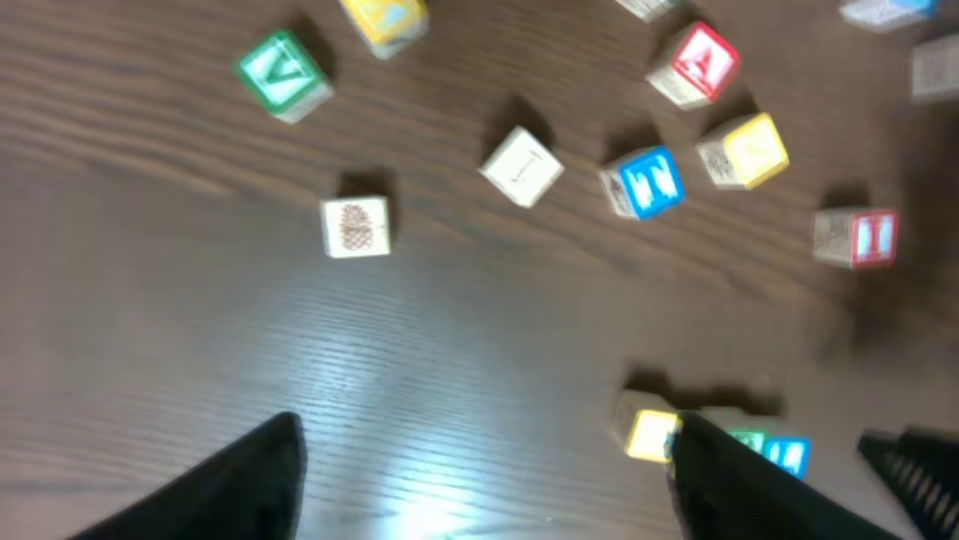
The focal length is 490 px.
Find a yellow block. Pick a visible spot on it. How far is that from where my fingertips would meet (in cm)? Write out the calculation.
Where the fingertips would meet: at (478, 443), depth ≈ 9.5 cm
Yellow block: at (757, 155), depth ≈ 27.1 cm
Forward = object depth - fingertip depth = 27.1 - 9.5 = 17.6 cm
Right of the fingertips ≈ 15.5 cm
Down from the fingertips ≈ -9.8 cm
Total distance = √(forward² + right² + down²) = √(17.6² + 15.5² + (-9.8)²) = 25.4 cm
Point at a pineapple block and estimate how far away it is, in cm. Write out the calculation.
Location: (354, 216)
Edges: (324, 230), (388, 224)
Span in the image = √((388 - 324)² + (230 - 224)²) = 64 px
True span ≈ 3.3 cm
Depth = focal length × true span / span in the image = 490 × 3.3 / 64 = 25.3 cm
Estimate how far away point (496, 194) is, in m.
0.287
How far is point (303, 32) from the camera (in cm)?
25.9
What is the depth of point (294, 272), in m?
0.281
